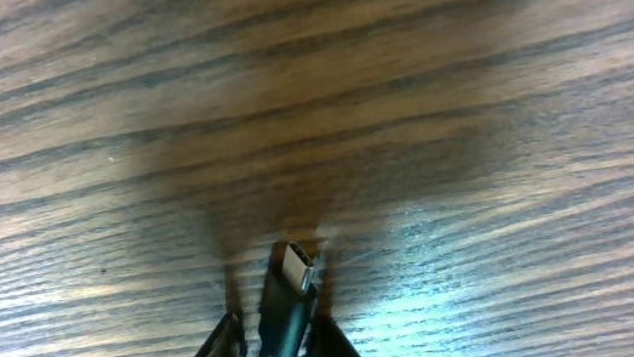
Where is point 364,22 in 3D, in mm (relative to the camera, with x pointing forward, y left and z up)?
(64, -7, 25)

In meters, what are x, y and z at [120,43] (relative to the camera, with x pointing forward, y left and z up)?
(0.065, 0.034, 0.023)

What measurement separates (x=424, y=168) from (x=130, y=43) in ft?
0.187

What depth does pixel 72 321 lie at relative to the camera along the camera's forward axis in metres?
0.097

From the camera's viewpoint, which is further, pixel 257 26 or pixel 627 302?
pixel 627 302

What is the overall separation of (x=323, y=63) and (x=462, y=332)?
7.0 centimetres

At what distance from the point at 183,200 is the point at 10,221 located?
4.2cm

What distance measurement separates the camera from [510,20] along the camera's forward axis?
0.209 feet

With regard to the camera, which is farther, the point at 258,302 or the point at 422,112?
the point at 258,302

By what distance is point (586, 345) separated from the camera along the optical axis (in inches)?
3.76

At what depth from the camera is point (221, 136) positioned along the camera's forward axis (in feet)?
0.240

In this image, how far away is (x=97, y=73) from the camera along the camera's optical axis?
68mm

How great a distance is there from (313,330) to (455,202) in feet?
0.149

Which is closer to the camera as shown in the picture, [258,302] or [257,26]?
[257,26]

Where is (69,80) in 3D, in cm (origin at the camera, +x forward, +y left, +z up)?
(6.8, 4.5, 1.8)

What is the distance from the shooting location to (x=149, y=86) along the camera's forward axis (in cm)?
6.9

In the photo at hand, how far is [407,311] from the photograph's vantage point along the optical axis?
0.302ft

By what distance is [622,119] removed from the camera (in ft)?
0.233

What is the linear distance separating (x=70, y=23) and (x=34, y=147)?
0.027 m

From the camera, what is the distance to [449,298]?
0.090 meters
